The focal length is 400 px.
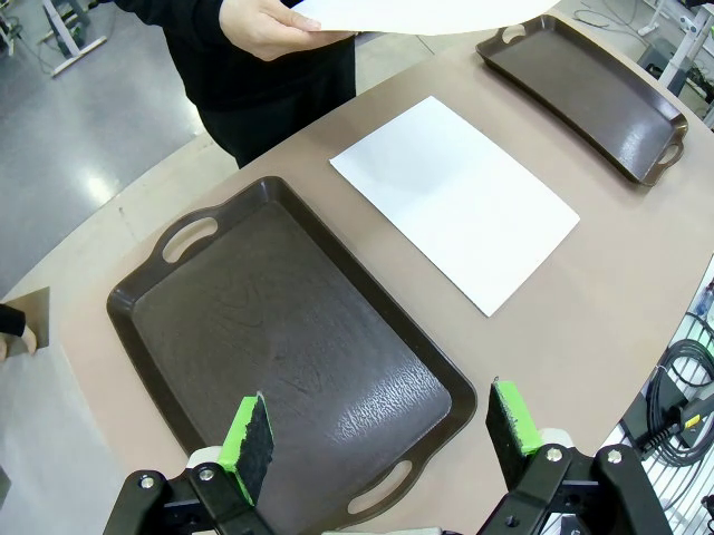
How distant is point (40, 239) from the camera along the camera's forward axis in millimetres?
1572

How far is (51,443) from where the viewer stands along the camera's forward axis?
119.9 cm

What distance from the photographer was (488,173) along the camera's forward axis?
0.539m

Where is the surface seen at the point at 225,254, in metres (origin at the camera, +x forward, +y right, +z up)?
(0.496, -0.163, 0.019)

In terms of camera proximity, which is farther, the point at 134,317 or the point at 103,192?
the point at 103,192

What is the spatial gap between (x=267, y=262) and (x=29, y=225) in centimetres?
195.5

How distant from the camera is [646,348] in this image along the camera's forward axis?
1.421 feet

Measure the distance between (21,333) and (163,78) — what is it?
1.574m

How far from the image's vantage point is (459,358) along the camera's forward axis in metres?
0.441

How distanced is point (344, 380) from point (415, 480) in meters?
0.135

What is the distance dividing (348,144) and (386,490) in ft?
1.494

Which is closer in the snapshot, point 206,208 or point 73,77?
point 206,208

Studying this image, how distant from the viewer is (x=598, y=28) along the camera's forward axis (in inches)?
81.81

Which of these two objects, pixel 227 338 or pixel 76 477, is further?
pixel 76 477

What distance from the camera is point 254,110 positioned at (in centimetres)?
72.3

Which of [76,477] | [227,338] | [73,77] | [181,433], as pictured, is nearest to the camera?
[181,433]

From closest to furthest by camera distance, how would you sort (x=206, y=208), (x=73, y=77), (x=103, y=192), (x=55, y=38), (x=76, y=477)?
(x=206, y=208), (x=76, y=477), (x=103, y=192), (x=73, y=77), (x=55, y=38)

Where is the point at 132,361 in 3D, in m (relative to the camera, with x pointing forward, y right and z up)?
(0.420, -0.263, -0.110)

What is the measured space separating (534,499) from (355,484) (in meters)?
0.366

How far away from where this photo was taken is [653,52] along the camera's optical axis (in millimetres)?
1459

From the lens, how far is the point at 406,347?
44.4 centimetres

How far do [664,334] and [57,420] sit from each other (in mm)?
1894

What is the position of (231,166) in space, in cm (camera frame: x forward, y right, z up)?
(167.0, -53.5, 45.0)
